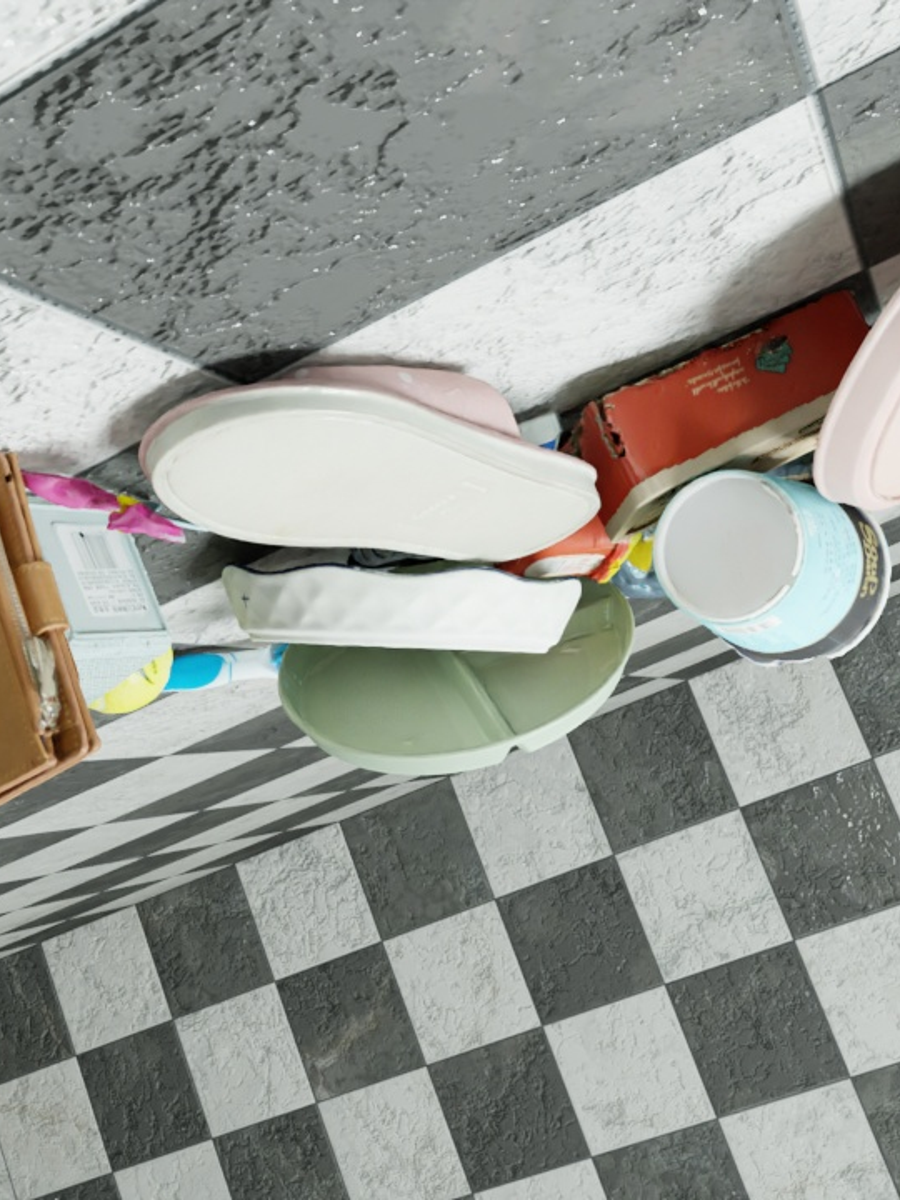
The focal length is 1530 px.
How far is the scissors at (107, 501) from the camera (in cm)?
67.3
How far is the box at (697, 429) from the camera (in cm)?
83.4
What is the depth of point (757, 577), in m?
0.753
